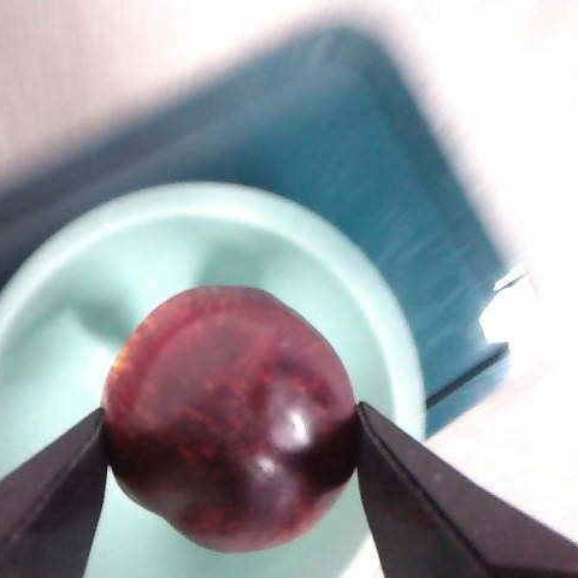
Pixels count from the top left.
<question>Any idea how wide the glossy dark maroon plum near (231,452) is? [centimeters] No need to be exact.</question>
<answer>Approximately 5 cm</answer>
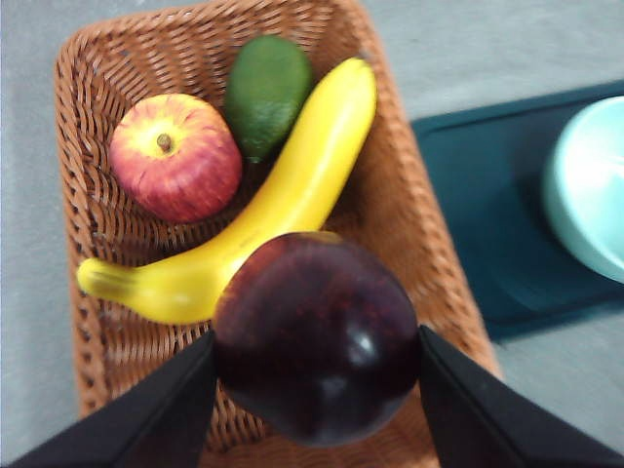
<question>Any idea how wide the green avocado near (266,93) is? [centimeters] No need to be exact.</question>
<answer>Approximately 5 cm</answer>
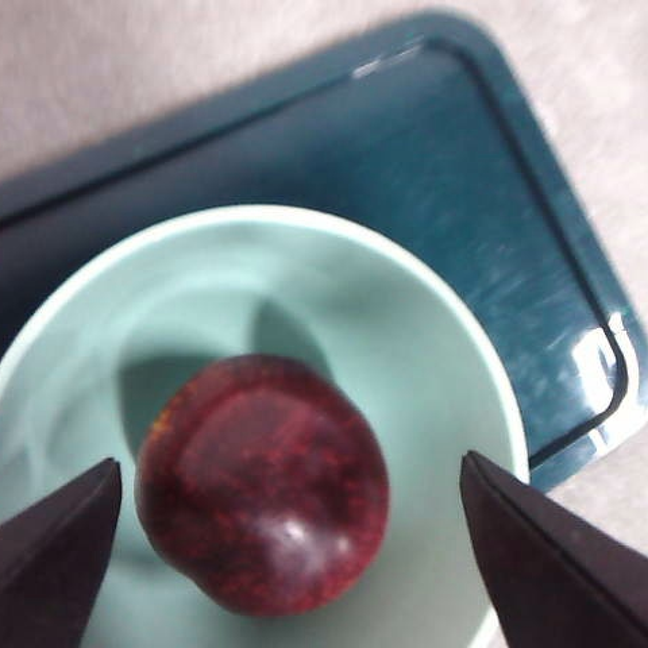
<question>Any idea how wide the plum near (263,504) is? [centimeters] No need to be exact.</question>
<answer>Approximately 6 cm</answer>
